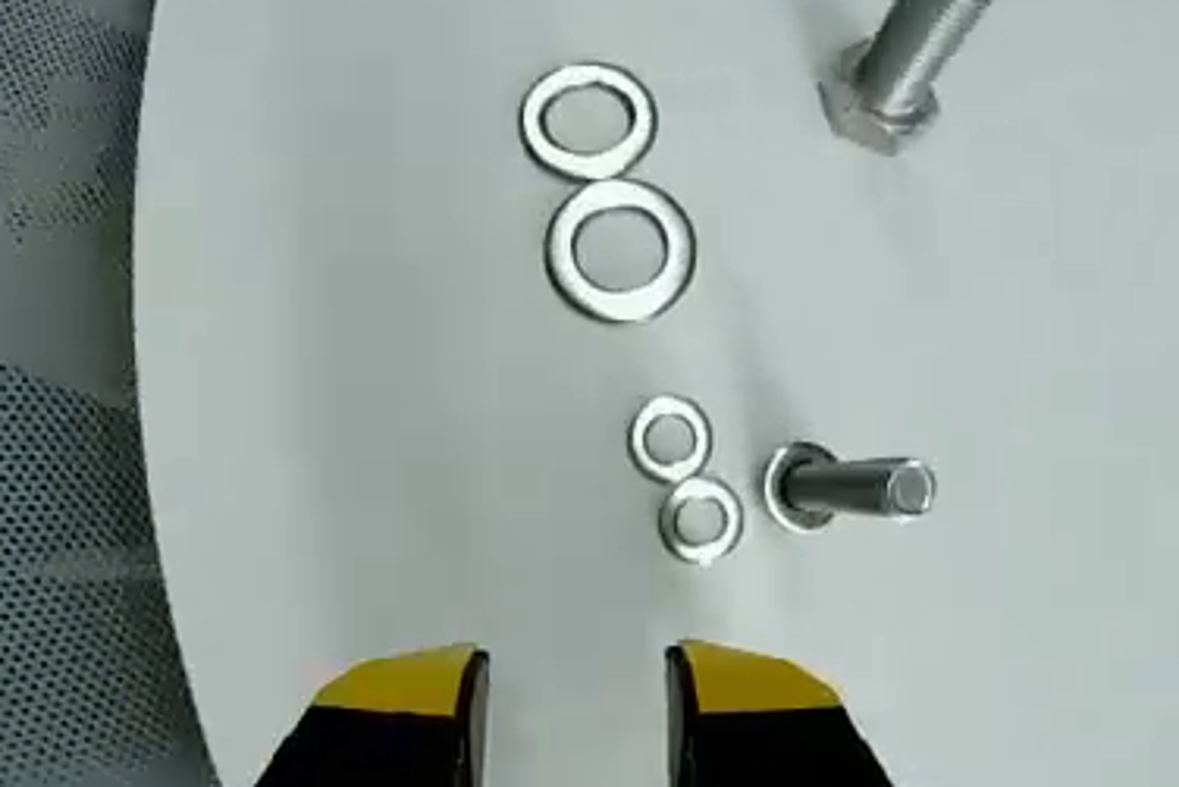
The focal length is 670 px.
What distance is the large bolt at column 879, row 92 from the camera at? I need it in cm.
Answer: 14.1 cm
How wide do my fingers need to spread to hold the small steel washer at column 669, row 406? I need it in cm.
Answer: 1.9 cm
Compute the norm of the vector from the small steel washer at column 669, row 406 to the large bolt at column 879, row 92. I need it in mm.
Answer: 95 mm
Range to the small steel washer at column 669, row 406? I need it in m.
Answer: 0.148 m
